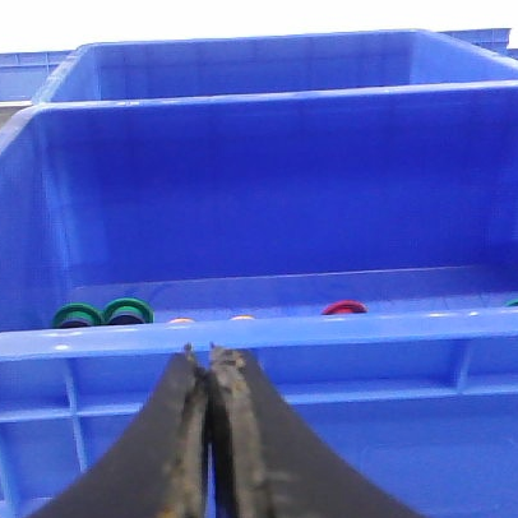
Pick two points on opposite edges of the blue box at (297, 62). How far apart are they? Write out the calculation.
Real size ≈ 43.6 cm
Edges: (53, 74), (497, 54)
Apparent size = √((497 − 53)² + (74 − 54)²) = 444 px
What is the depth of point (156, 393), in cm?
10.2
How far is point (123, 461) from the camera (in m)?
0.081
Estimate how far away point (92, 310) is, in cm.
45.3
